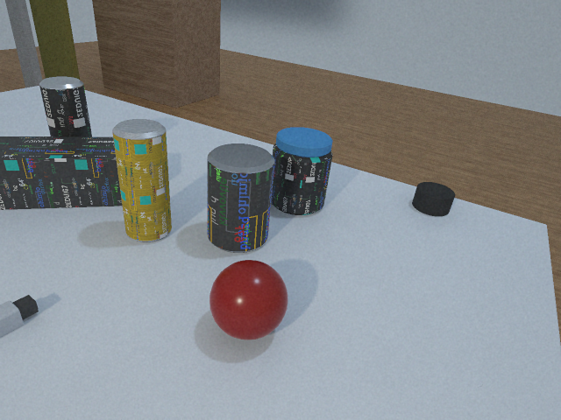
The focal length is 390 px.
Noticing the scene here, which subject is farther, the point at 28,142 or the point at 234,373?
the point at 28,142

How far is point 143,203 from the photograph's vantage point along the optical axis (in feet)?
1.40

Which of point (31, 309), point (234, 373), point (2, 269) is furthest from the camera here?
point (2, 269)

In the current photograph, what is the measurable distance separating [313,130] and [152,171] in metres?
0.23

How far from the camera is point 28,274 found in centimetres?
39.6

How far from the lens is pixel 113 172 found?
495mm

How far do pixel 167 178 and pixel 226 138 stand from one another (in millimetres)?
342

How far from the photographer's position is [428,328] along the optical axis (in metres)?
0.38

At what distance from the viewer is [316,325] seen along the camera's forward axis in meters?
0.37

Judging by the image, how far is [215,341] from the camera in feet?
1.14

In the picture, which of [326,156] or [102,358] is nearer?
[102,358]

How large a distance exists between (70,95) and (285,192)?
31.2 centimetres

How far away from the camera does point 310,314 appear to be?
38.5 centimetres

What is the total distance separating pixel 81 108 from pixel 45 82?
0.167 feet

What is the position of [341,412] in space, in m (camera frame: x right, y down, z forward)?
(0.047, 0.155, 0.300)

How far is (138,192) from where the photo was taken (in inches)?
16.53

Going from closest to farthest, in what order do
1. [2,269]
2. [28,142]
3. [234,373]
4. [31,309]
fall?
[234,373], [31,309], [2,269], [28,142]

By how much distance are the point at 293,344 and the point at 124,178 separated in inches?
9.55

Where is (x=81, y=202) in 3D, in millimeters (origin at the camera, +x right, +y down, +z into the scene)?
(-256, -10, 506)

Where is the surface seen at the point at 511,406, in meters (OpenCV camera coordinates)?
(0.187, 0.160, 0.318)

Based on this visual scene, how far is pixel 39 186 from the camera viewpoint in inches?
19.03

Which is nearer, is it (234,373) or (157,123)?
(234,373)

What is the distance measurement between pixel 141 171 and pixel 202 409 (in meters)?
0.24
